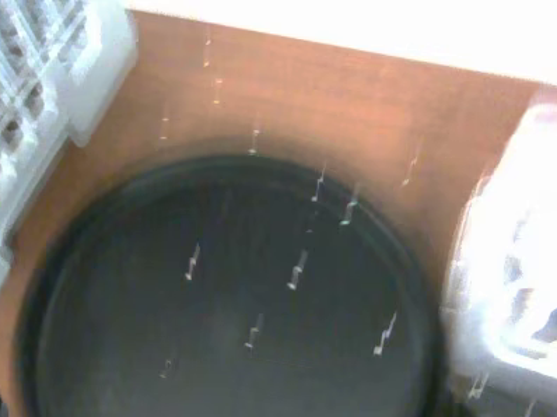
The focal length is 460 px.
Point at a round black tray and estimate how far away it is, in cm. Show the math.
Position in the image: (227, 281)
Edges: (18, 330), (438, 330)
Span in pixels = 438 − 18 = 420 px
Actual span ≈ 35.8 cm
Distance = focal length × actual span / span in pixels = 460 × 35.8 / 420 = 39.2 cm
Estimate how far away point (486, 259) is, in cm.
30.6
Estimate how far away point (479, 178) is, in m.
0.437
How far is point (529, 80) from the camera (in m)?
0.480
